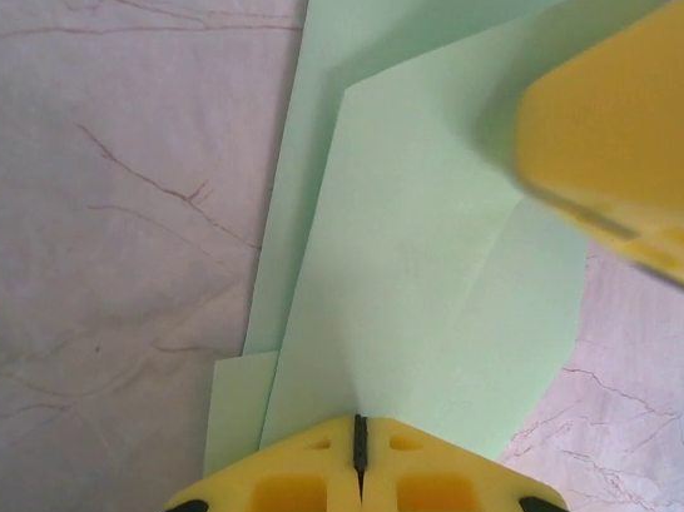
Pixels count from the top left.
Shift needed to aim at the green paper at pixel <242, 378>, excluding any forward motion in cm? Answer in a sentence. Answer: Before approaching the green paper at pixel <242, 378>, the arm must first move 1.9 cm to the left and 2.0 cm up.
